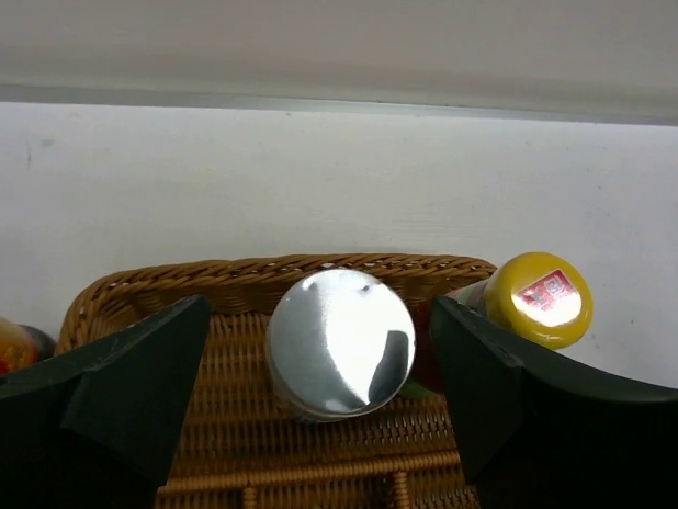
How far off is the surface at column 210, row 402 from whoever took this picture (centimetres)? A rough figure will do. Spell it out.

twenty-nine centimetres

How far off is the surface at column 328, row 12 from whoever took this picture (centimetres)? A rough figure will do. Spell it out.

thirty-six centimetres

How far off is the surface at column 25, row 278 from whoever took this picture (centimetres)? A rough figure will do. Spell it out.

thirty-one centimetres

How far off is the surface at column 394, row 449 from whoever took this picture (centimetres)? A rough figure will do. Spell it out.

twenty-nine centimetres

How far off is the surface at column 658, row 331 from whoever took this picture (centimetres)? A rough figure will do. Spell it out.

thirty-seven centimetres

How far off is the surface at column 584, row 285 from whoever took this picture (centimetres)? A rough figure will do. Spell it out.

fourteen centimetres

